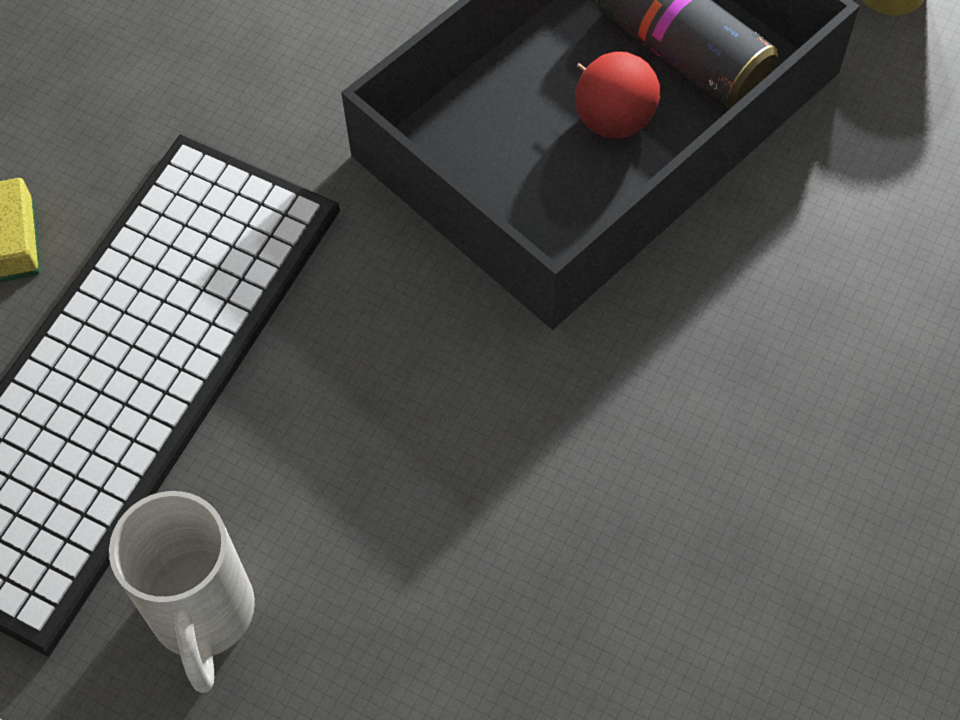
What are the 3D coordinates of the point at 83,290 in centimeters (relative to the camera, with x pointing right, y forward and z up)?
(-26.6, 105.4, 4.7)

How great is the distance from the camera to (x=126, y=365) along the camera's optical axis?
102.7cm

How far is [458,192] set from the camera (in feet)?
3.331

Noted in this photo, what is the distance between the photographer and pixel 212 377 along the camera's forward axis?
3.363 ft

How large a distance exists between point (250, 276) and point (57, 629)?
0.264 metres

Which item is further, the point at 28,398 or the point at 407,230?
the point at 407,230

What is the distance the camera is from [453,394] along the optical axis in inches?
40.63

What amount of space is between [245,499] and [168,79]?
13.43 inches

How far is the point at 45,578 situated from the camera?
3.153ft

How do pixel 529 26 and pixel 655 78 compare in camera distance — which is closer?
pixel 655 78

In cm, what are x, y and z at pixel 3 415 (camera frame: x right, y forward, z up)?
(-30.7, 101.2, -3.6)

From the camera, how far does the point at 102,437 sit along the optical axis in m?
1.007

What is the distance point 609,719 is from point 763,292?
312 mm

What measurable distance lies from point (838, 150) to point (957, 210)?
0.092m

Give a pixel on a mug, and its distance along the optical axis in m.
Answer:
(174, 563), 0.971 m

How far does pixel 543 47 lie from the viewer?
3.794ft

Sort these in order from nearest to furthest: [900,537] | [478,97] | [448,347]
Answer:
1. [900,537]
2. [448,347]
3. [478,97]

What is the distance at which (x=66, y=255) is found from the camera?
1085 mm
